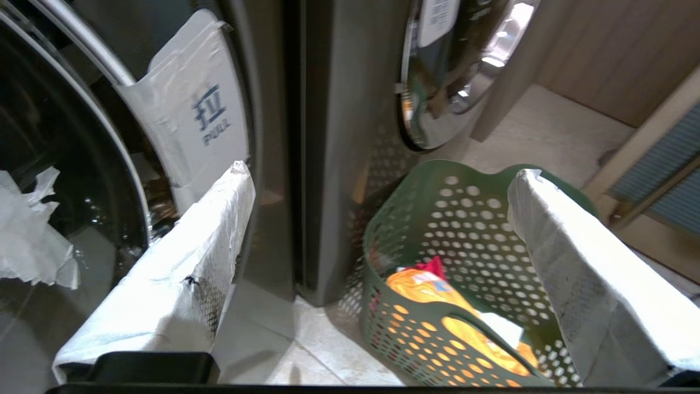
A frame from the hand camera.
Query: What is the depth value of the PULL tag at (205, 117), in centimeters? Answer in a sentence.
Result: Measured from the camera, the PULL tag at (205, 117) is 17.5 centimeters away.
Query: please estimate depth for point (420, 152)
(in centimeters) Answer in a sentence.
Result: Point (420, 152) appears at a camera distance of 52.5 centimeters.
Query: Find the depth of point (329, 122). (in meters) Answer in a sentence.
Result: Measured from the camera, point (329, 122) is 0.318 meters away.
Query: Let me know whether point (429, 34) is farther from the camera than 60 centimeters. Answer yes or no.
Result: No.
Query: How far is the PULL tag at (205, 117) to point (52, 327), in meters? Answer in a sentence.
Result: Between the PULL tag at (205, 117) and point (52, 327), the distance is 0.118 meters.
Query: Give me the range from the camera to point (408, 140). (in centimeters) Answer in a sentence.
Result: Along the camera's viewing axis, point (408, 140) is 43.9 centimeters out.
